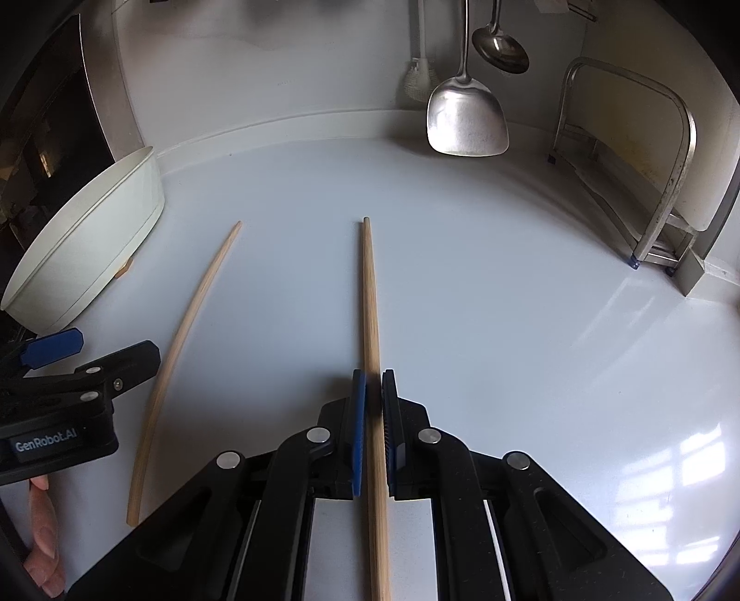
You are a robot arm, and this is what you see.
From this vantage point, how far off is the point at (x=315, y=396), in centimeters? Answer: The point at (x=315, y=396) appears at a camera distance of 12.8 centimeters.
Which is closer: the point at (x=199, y=180), the point at (x=504, y=254)? Answer: Between the point at (x=199, y=180) and the point at (x=504, y=254), the one that comes first in depth is the point at (x=504, y=254).
For this image, determine the depth of the point at (x=333, y=356). (in centimeters) Answer: The camera is separated from the point at (x=333, y=356) by 14.1 centimeters.
Estimate depth: the point at (x=602, y=405). (in centimeters) Answer: In camera coordinates, the point at (x=602, y=405) has a depth of 11.0 centimeters.
Which is further off, the point at (x=310, y=132) or the point at (x=312, y=181)? Answer: Of the point at (x=310, y=132) and the point at (x=312, y=181), the more remote from the camera is the point at (x=310, y=132).
Between the point at (x=602, y=405) and the point at (x=333, y=356), how far is it, in centimeters? Answer: The distance of the point at (x=333, y=356) from the point at (x=602, y=405) is about 15.0 centimeters.
how far the point at (x=310, y=132) from the point at (x=312, y=181)
(in centimeters) Answer: Between the point at (x=310, y=132) and the point at (x=312, y=181), the distance is 14.5 centimeters.
